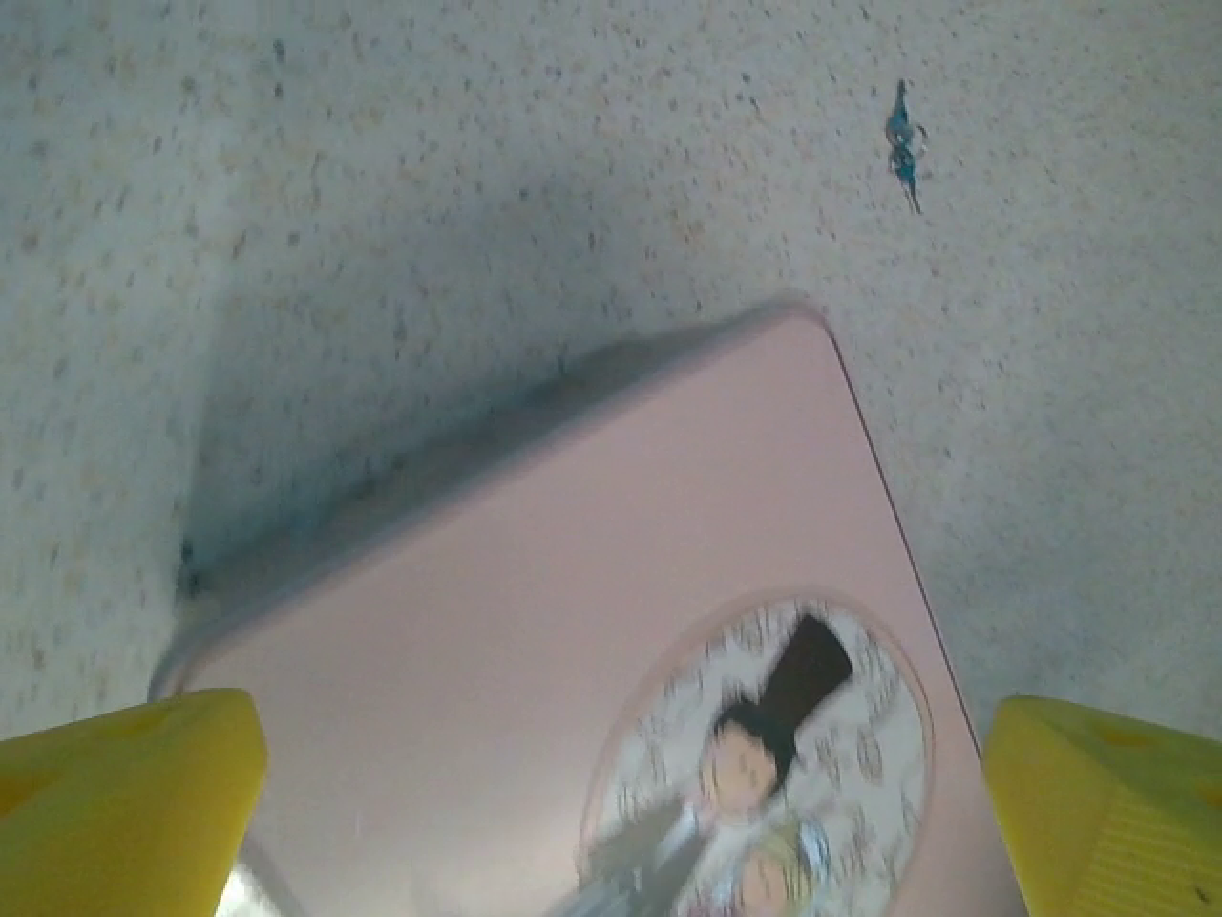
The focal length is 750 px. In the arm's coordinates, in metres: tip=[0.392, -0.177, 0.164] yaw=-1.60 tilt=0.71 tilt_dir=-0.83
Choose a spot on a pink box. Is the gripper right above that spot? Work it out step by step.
Pink box: pixel (554, 612)
Spot straight below the gripper: (452, 626)
Offset right in the picture: about 0.022 m
Offset up in the picture: about 0.001 m
Picture right, in the arm's axes = (cos(yaw), sin(yaw)) = (cos(-1.60), sin(-1.60)) = (-0.029, -1.000)
Picture up, in the arm's axes = (-sin(yaw), cos(yaw)) = (1.000, -0.029)
Move = offset right * picture right + offset up * picture up = 0.022 * (-0.029, -1.000) + 0.001 * (1.000, -0.029) = (0.000, -0.022) m
Goal = tip + move = (0.392, -0.177) + (0.000, -0.022) = (0.392, -0.199) m
Length of the move = sqrt(0.000^2 + (-0.022)^2) = 0.022 m
Lined up (within 0.02 m)? 0.022 >= 0.02, so no
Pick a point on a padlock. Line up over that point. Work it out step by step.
Padlock: pixel (902, 157)
Spot straight below the gripper: (452, 626)
Offset right in the picture: about 0.233 m
Offset up in the picture: about 0.168 m
Picture right, in the arm's axes = (cos(yaw), sin(yaw)) = (cos(-1.60), sin(-1.60)) = (-0.029, -1.000)
Picture up, in the arm's axes = (-sin(yaw), cos(yaw)) = (1.000, -0.029)
Move = offset right * picture right + offset up * picture up = 0.233 * (-0.029, -1.000) + 0.168 * (1.000, -0.029) = (0.161, -0.238) m
Goal = tip + move = (0.392, -0.177) + (0.161, -0.238) = (0.553, -0.415) m
Length of the move = sqrt(0.161^2 + (-0.238)^2) = 0.287 m
Lined up to begin with (within 0.02 m)? 0.287 >= 0.02, so no
